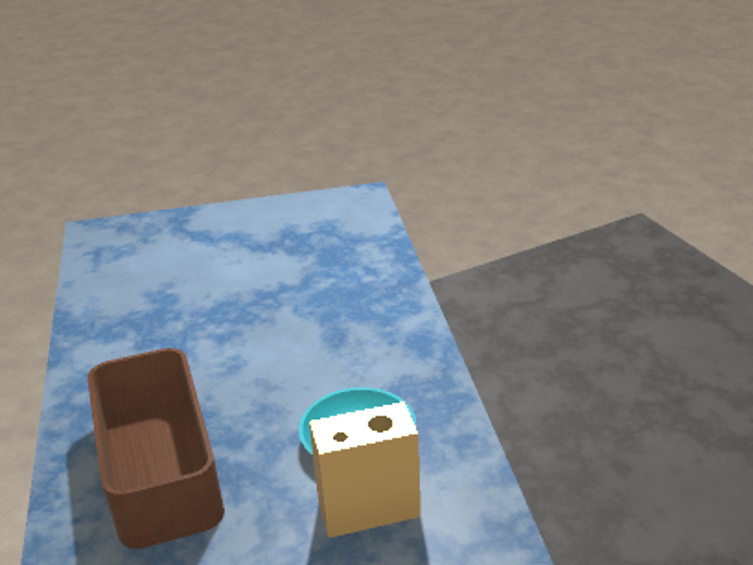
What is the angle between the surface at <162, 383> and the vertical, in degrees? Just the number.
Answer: 0
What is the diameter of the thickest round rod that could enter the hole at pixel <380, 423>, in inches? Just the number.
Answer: 0.7
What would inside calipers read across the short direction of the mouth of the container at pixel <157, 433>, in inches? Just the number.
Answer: 2.6
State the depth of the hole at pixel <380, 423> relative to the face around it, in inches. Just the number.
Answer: 0.5
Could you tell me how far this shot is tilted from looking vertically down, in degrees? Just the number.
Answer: 57
